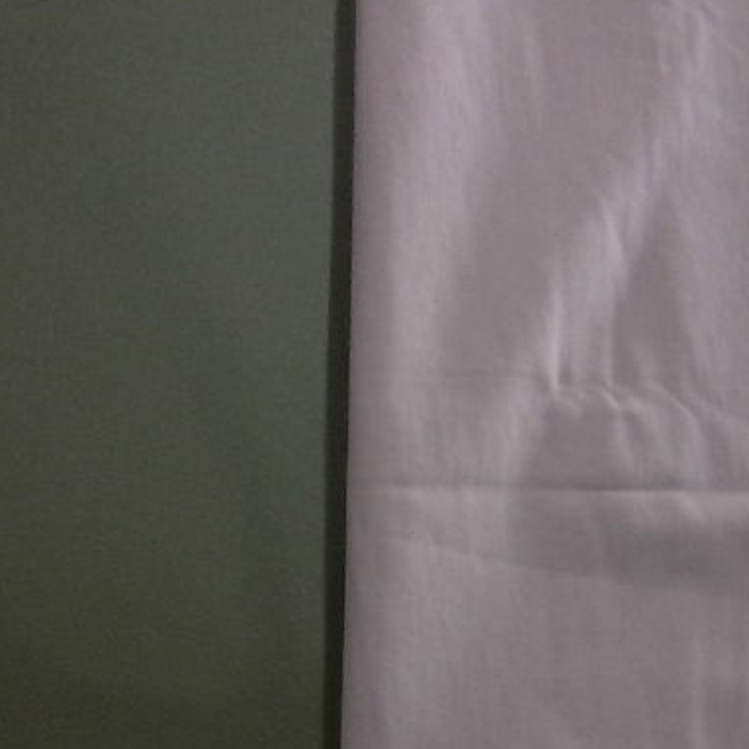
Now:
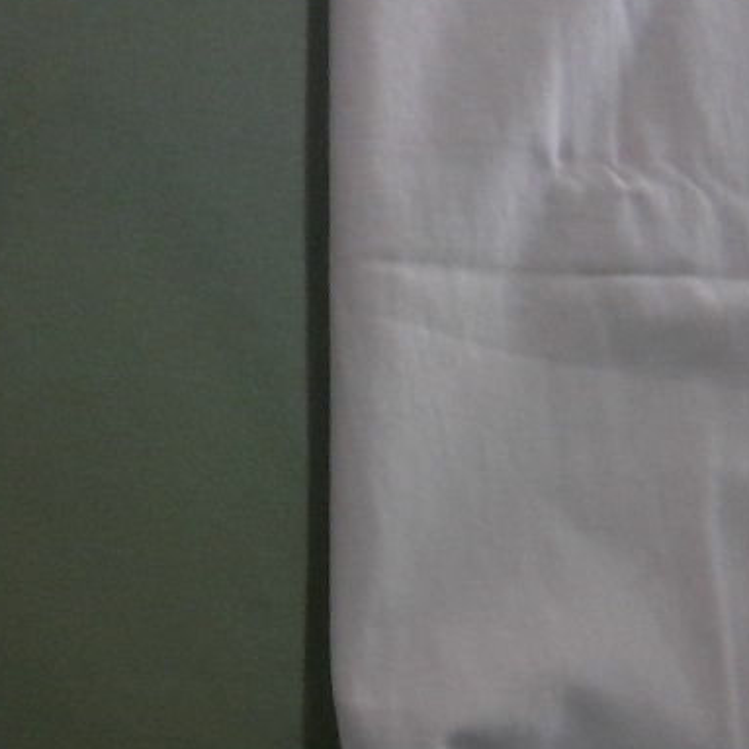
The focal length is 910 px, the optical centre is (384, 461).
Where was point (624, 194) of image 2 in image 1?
[618, 414]
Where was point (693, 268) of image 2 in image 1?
[679, 483]
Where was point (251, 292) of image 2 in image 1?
[273, 512]
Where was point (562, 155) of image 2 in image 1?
[561, 379]
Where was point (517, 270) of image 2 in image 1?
[518, 487]
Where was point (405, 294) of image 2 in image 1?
[415, 512]
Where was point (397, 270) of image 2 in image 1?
[410, 494]
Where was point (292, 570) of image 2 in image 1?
out of view
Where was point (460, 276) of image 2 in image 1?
[466, 494]
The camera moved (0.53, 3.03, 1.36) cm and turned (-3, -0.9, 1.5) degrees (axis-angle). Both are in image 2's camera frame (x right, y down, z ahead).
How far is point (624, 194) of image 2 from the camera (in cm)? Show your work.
In image 1: (618, 414)
Lens distortion: small
Corrected for the turn = (618, 414) rotated by (3, 0.9, -1.5) degrees = (632, 359)
Disparity in y = 359 - 194 = 165 px
Pixels from centre = 359 - 461 = -102 px
Depth = (focal length * move down - pixels from centre * move ahead) / disparity = (910 * 3.03 - (-102) * 1.36) / 165 = (2757.3 - (-138.72)) / 165 = 2896.02 / 165 = 17.6 cm
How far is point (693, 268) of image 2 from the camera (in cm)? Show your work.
In image 1: (679, 483)
Lens distortion: small
Corrected for the turn = (679, 483) rotated by (3, 0.9, -1.5) degrees = (695, 427)
Disparity in y = 427 - 268 = 159 px
Pixels from centre = 427 - 461 = -34 px
Depth = (focal length * move down - pixels from centre * move ahead) / disparity = (910 * 3.03 - (-34) * 1.36) / 159 = (2757.3 - (-46.24)) / 159 = 2803.54 / 159 = 17.6 cm
